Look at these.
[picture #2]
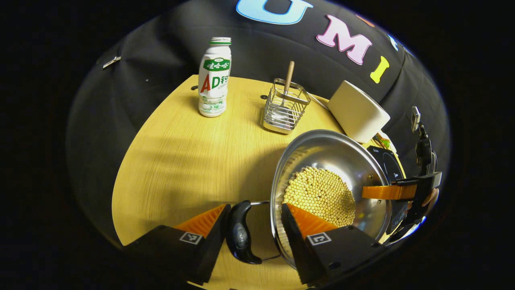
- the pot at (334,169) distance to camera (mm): 236
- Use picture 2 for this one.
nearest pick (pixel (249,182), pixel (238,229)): pixel (238,229)
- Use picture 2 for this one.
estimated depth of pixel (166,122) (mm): 212
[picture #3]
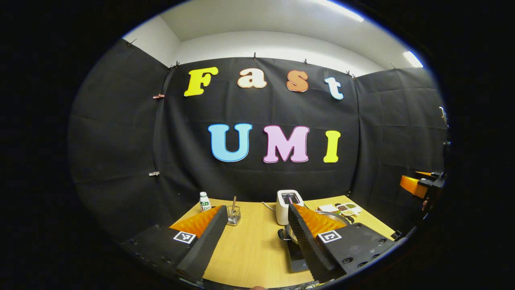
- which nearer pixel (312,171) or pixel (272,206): pixel (272,206)
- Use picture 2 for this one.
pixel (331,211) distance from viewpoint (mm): 180
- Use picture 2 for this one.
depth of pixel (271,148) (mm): 249
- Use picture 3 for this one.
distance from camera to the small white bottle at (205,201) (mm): 608
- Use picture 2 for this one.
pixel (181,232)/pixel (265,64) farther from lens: pixel (265,64)
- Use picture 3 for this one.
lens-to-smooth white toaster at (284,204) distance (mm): 593
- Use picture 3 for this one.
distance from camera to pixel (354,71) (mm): 1016
